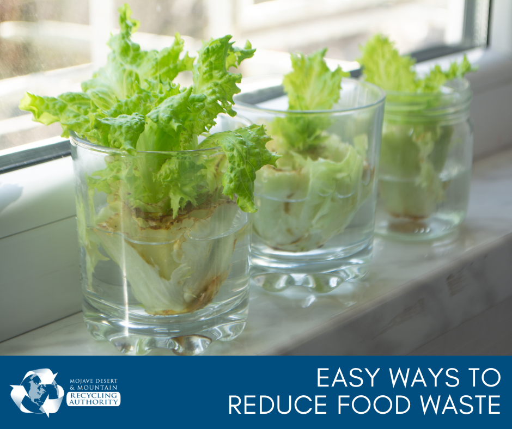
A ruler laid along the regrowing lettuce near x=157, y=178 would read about 13.9cm.
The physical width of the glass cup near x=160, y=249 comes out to 8.1cm.
